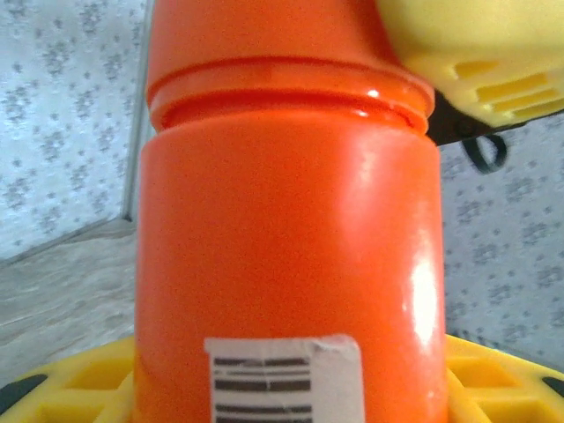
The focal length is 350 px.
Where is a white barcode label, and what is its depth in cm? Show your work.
Location: (267, 381)
Edges: (210, 382), (361, 379)
Size in the image = sqrt((361 - 210)^2 + (382 - 379)^2) = 151 px
True size ≈ 2.1 cm
Depth = focal length * true size / size in the image = 350 * 2.1 / 151 = 4.9 cm
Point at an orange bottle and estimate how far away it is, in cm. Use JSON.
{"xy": [291, 268], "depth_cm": 4.7}
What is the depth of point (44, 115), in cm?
50.6
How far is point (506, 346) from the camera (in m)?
0.663
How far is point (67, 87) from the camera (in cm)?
52.7
